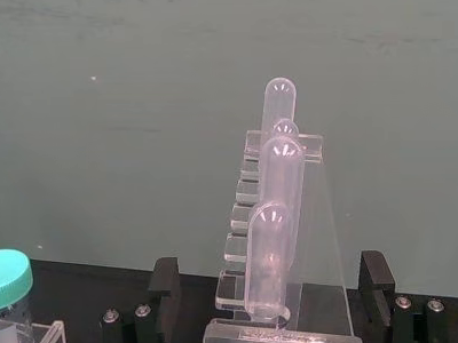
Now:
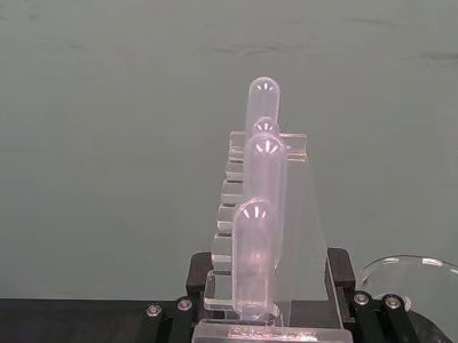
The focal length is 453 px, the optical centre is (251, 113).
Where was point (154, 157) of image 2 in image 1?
hidden
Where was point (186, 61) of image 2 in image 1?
[316, 49]
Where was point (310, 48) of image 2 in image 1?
[445, 42]
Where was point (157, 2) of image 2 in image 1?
out of view
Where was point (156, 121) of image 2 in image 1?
hidden
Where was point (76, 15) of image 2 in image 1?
out of view
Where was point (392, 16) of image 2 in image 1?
out of view
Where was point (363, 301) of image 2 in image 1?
on the gripper
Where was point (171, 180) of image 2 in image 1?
hidden
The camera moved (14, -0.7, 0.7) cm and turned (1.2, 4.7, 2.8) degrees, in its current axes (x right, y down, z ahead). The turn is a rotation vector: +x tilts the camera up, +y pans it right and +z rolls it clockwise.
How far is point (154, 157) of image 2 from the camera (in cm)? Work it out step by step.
Same point in image 1: hidden, so can't triangulate
Depth by eye ≈ 76.6 cm
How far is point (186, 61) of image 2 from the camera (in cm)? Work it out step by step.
Same point in image 1: (316, 49)
Lens distortion: small
Corrected for the turn = (316, 49) rotated by (-1.2, -4.7, -2.8) degrees = (275, 57)
Parallax in x = 275 − 186 = 89 px
Pixels from centre = 275 − 251 = 24 px
Depth = (focal length × move right − pixels from centre × move ahead) / parallax = (453 × 14 − 24 × 0.7) / 89 = (6342 − 16.8) / 89 = 6325.2 / 89 = 71.1 cm
